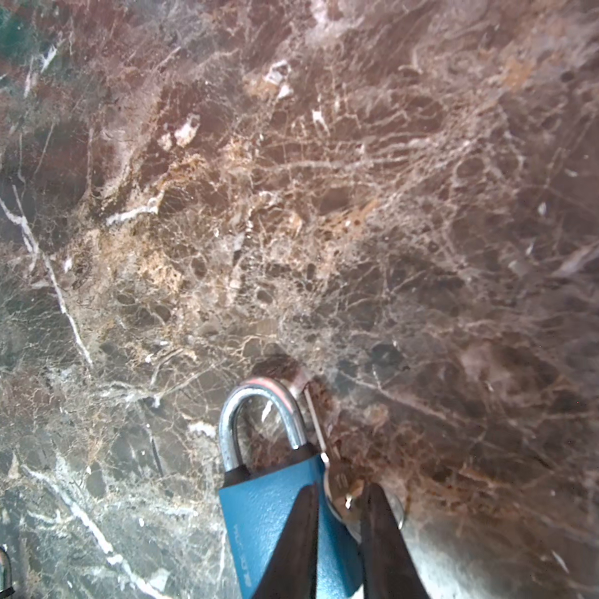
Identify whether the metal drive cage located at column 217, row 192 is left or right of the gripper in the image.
Not in this picture.
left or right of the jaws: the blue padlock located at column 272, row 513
Left.
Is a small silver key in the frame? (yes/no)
Yes.
